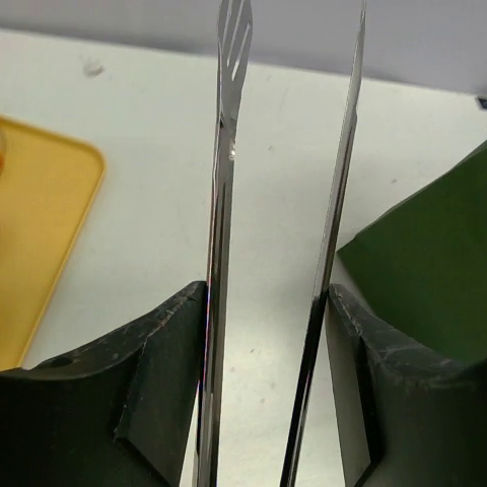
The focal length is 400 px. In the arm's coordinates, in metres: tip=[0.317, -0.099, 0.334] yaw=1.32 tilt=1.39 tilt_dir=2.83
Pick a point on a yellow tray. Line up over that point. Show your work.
Yellow tray: pixel (50, 233)
Spot straight below the gripper: (173, 400)
Offset right in the picture ≈ -0.156 m
Offset up in the picture ≈ 0.162 m
Picture right, in the arm's axes = (cos(yaw), sin(yaw)) = (cos(1.32), sin(1.32)) = (0.248, 0.969)
Picture up, in the arm's axes = (-sin(yaw), cos(yaw)) = (-0.969, 0.248)
Move = offset right · picture right + offset up · picture up = -0.156 · (0.248, 0.969) + 0.162 · (-0.969, 0.248) = (-0.196, -0.111) m
New position = tip + move = (0.317, -0.099) + (-0.196, -0.111) = (0.121, -0.210) m
Distance to move = √((-0.196)² + (-0.111)²) = 0.225 m
Already lined up (within 0.02 m)? 0.225 ≥ 0.02, so no
